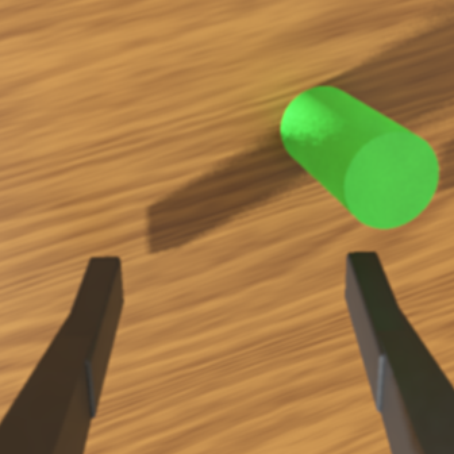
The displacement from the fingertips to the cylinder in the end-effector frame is 0.023 m right, 0.033 m up and 0.013 m back.
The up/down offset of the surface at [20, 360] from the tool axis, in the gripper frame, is 0.024 m down.
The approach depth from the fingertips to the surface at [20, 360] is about 0.005 m.
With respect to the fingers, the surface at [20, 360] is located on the left.
